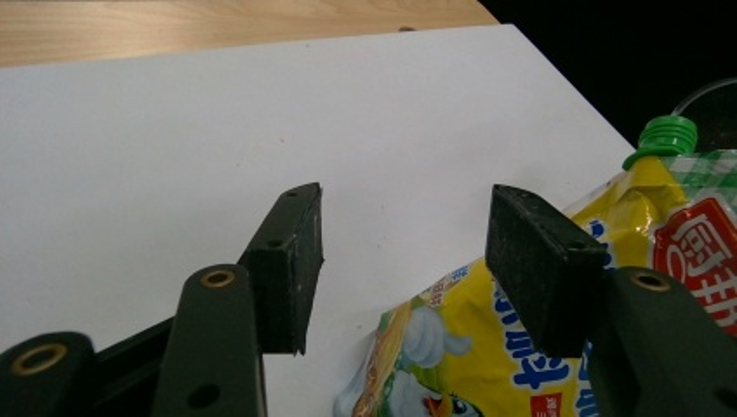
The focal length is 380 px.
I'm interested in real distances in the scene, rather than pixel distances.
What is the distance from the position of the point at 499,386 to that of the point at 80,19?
1.272 feet

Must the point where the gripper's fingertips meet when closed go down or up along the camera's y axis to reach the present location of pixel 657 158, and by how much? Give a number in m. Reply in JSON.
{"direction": "up", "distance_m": 0.019}

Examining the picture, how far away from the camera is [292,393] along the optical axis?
0.667ft

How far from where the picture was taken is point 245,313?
2.45 inches

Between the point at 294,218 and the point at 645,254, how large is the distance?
0.113 meters

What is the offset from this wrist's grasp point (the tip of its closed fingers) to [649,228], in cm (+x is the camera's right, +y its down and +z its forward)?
(8.2, 0.4, 1.1)

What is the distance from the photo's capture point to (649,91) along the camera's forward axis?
2.310 ft

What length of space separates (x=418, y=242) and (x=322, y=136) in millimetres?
117

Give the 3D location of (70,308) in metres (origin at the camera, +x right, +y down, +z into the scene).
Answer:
(-0.145, 0.048, 0.182)

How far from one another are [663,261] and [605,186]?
0.159 feet

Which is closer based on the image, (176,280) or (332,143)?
(176,280)

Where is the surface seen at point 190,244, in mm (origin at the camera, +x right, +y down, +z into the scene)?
(-105, 21, 222)

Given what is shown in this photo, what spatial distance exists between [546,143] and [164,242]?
0.430m

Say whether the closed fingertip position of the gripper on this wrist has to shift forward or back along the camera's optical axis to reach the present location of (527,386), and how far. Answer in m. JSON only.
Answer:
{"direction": "forward", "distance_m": 0.023}

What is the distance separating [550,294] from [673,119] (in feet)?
0.356

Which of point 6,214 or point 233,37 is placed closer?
point 6,214

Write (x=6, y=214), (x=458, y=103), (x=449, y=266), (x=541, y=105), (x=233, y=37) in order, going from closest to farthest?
(x=6, y=214) < (x=449, y=266) < (x=233, y=37) < (x=458, y=103) < (x=541, y=105)

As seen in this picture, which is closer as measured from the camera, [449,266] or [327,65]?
[449,266]

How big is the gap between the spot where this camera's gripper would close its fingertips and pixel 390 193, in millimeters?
201

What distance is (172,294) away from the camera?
20.4cm

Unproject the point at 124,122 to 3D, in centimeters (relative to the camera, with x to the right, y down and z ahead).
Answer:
(-16.0, -5.7, 24.6)

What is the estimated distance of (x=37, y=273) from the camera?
0.184m

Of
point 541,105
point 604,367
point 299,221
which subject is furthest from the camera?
point 541,105

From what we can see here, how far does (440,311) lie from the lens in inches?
6.61

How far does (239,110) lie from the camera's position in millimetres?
291

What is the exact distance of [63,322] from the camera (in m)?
0.178

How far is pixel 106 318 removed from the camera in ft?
0.610
